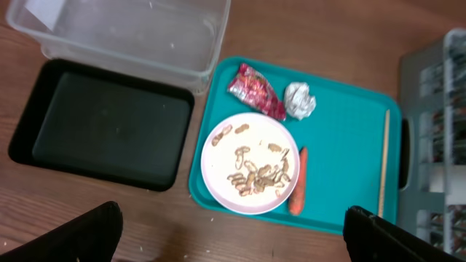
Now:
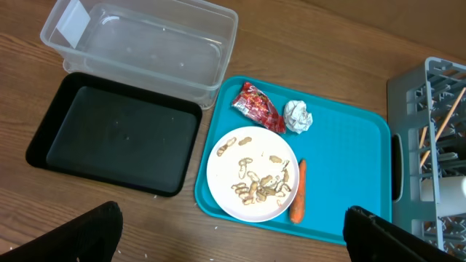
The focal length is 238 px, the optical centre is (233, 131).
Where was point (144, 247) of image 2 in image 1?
[139, 240]
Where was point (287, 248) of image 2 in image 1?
[285, 239]
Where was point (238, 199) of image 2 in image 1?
[235, 190]
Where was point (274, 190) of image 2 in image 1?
[273, 180]
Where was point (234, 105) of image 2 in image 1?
[230, 89]
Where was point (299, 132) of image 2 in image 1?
[300, 119]
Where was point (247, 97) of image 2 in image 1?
[245, 80]
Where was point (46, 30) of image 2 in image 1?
[14, 11]
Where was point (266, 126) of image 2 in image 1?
[265, 112]
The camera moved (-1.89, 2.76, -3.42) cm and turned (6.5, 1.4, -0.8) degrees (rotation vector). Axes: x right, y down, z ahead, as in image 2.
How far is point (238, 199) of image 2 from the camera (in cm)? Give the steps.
Match in image 1: (235, 190)
Lens distortion: small
Corrected for the turn = (235, 190) rotated by (-6.5, -1.4, 0.8) degrees = (228, 220)
Shift in y = 220 - 199 = 21 px
Pixels from centre = 220 - 131 = 89 px
Depth = (focal length · move down - pixels from centre · move ahead) / shift = (238 · 2.76 - 89 · (-3.42)) / 21 = (656.88 - (-304.38)) / 21 = 961.26 / 21 = 45.8 cm
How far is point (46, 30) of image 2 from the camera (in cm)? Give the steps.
Match in image 1: (14, 11)
Lens distortion: small
Corrected for the turn = (14, 11) rotated by (-6.5, -1.4, 0.8) degrees = (16, 38)
Shift in x = 16 - 46 = -30 px
Pixels from centre = 16 - 233 = -217 px
Depth = (focal length · move right - pixels from centre · move ahead) / shift = (238 · (-1.89) - (-217) · (-3.42)) / (-30) = (-449.82 - 742.14) / (-30) = -1191.96 / (-30) = 39.7 cm
